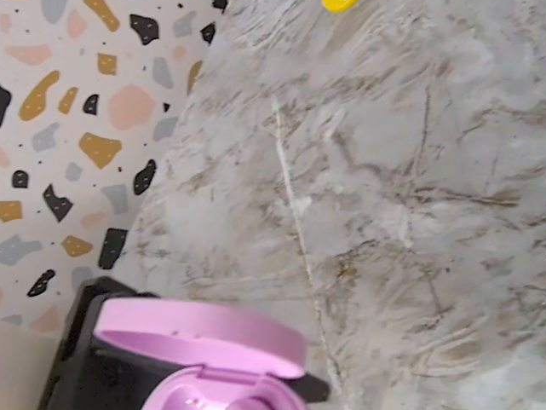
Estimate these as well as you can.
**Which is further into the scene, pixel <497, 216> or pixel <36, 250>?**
Pixel <36, 250>.

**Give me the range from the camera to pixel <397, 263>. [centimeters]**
About 43.3 cm.

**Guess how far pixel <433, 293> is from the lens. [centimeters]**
About 40.5 cm.

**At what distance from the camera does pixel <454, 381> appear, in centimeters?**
About 37.4 cm.

